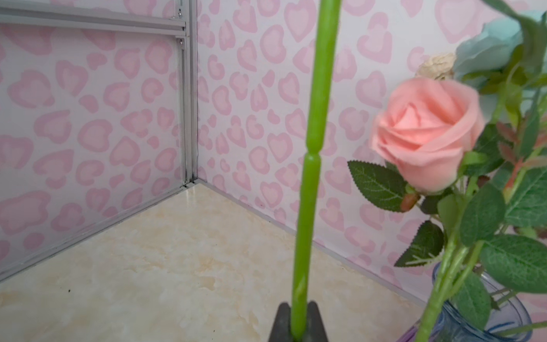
Is the distance from the camera to point column 435, row 64 greater than the distance to point column 242, row 202?
A) No
B) Yes
Answer: A)
Which is farther from the spot the photo was taken from, point column 305, row 303 or point column 217, row 200?
A) point column 305, row 303
B) point column 217, row 200
Answer: B)
How far into the scene is point column 209, row 179, counting from the camera?
A) 1773 mm
B) 8124 mm
C) 829 mm
D) 3796 mm
Answer: C)
Report the depth value at point column 285, row 184.
A) 968 mm
B) 1399 mm
C) 670 mm
Answer: C)
